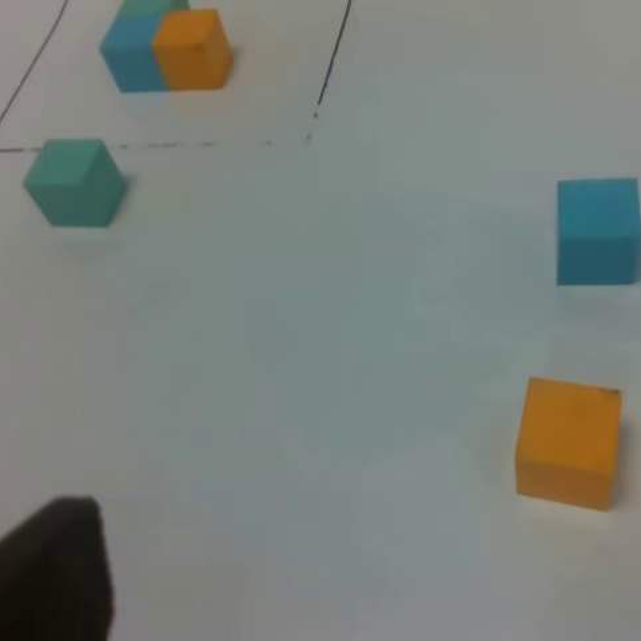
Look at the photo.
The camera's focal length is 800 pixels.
With only leftward moves allowed in the camera's view, which of the blue block at pixel column 600, row 233 or the teal-green block at pixel column 75, row 183 should be moved to close the gap between them?
The blue block.

After rotating the image 360 degrees, is the blue block at pixel column 600, row 233 on the left or right of the teal-green block at pixel column 75, row 183?
Right.

Would an arrow drawn from the gripper pointing away from the orange block at pixel column 570, row 421 aim to the right or left?
Left.

